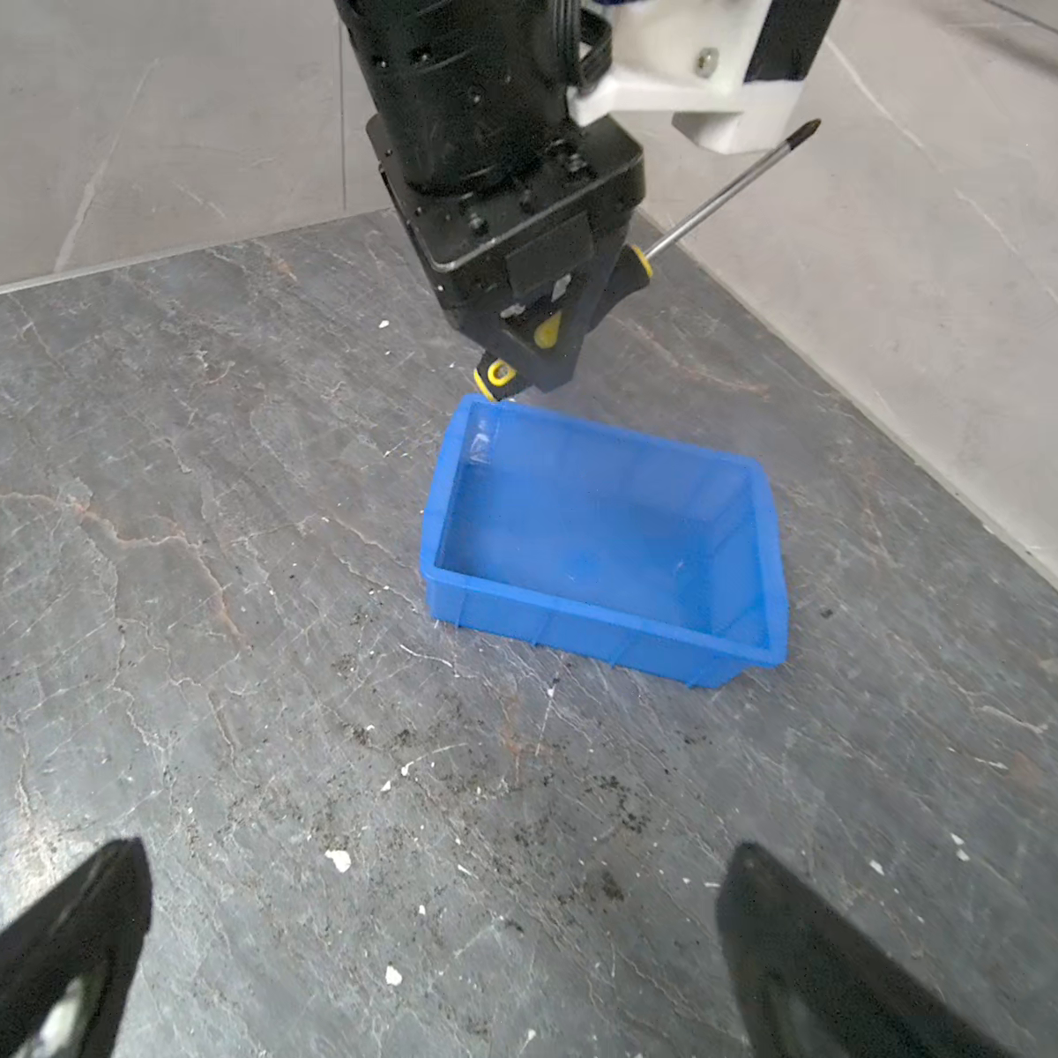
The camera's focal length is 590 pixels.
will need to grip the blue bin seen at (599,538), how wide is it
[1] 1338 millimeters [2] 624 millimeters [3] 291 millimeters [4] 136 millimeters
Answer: 4
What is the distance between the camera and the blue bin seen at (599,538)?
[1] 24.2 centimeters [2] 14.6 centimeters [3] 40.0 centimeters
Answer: 3
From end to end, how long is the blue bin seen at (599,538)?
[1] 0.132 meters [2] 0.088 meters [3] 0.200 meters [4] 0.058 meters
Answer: 3
